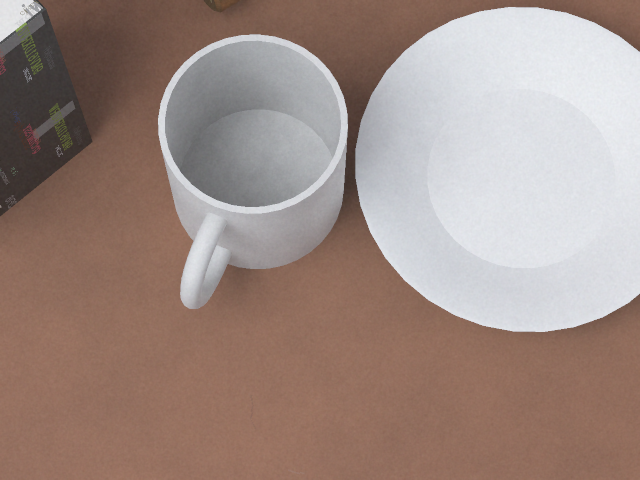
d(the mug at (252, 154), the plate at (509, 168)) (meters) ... 0.13
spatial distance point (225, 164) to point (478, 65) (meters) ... 0.13
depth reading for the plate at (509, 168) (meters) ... 0.89
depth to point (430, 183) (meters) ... 0.89
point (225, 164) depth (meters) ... 0.89
